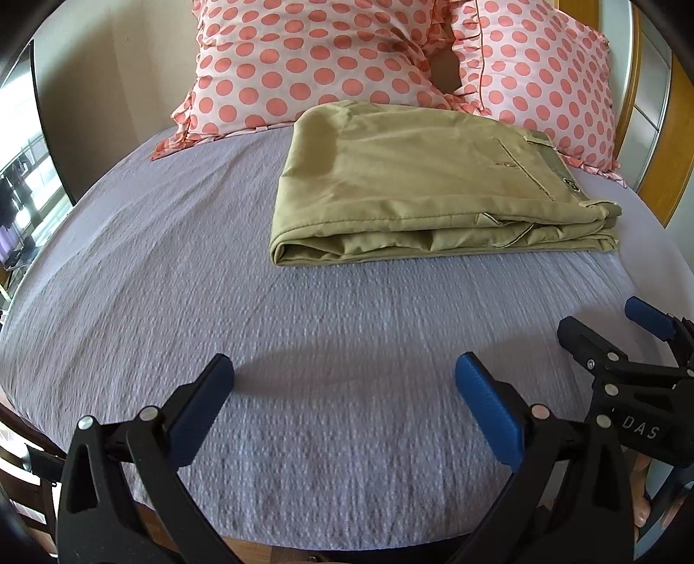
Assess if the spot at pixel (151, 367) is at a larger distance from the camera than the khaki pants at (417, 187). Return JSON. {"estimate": false}
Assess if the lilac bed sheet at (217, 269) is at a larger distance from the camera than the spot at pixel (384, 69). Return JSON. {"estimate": false}
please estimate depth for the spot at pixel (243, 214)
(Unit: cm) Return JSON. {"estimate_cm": 18.5}
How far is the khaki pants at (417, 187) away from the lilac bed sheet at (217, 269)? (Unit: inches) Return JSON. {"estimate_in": 5.5}
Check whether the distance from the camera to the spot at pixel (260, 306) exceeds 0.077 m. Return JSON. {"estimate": true}
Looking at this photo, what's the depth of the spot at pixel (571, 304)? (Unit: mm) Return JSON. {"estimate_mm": 132}
